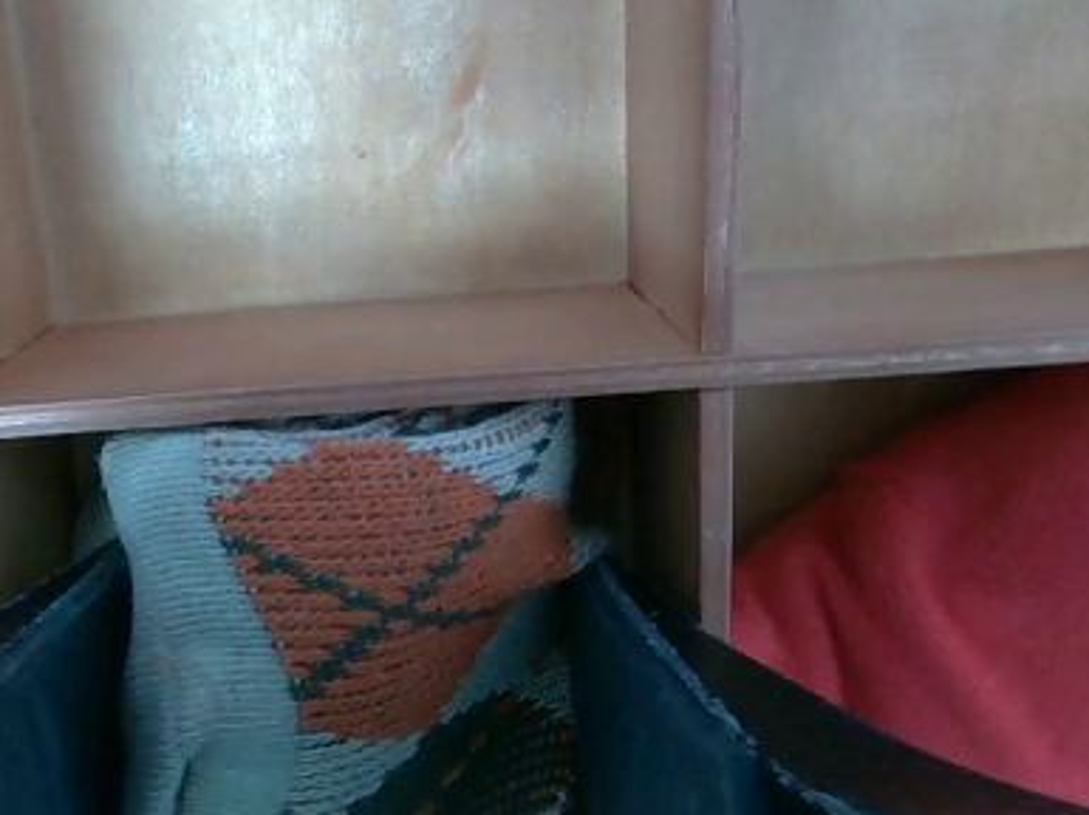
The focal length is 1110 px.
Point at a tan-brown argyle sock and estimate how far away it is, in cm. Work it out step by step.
Pixel: (354, 689)
Edge pixels: (128, 752), (572, 752)
Size in the image = 572 − 128 = 444 px
True size ≈ 5.1 cm
Depth = focal length × true size / size in the image = 1110 × 5.1 / 444 = 12.8 cm
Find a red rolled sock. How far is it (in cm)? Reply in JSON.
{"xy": [1031, 573], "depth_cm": 13.3}
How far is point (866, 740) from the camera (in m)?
0.086
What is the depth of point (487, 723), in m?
0.126
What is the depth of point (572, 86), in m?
0.149
